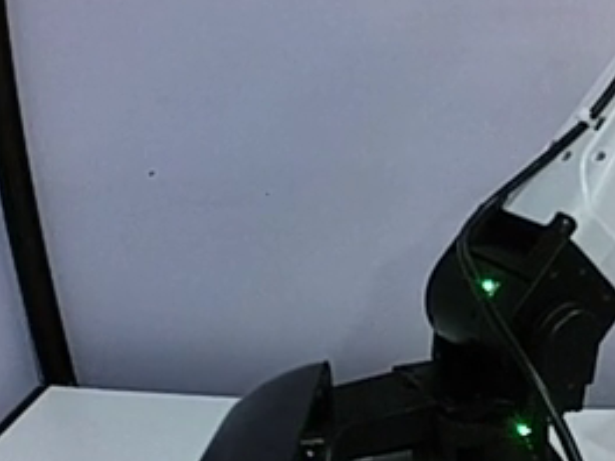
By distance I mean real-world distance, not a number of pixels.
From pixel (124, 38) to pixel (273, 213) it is 24 cm.
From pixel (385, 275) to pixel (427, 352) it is 10 cm.
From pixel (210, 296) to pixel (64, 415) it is 21 cm.
